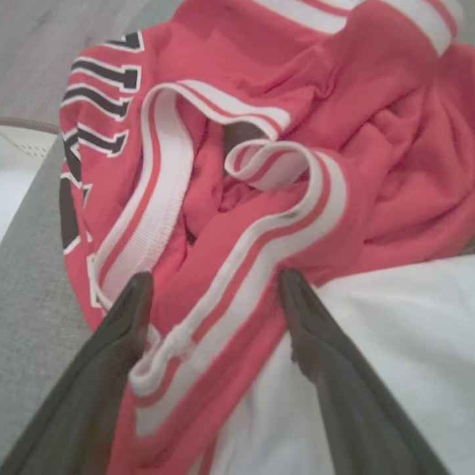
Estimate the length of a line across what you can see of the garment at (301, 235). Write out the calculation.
Real size: about 15.4 cm
Edges: (63, 237), (473, 234)
Apparent size = sqrt((473 - 63)^2 + (237 - 234)^2) = 410 px
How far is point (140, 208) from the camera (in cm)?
11.7
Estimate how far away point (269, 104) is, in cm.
12.8
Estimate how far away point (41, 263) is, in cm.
16.3
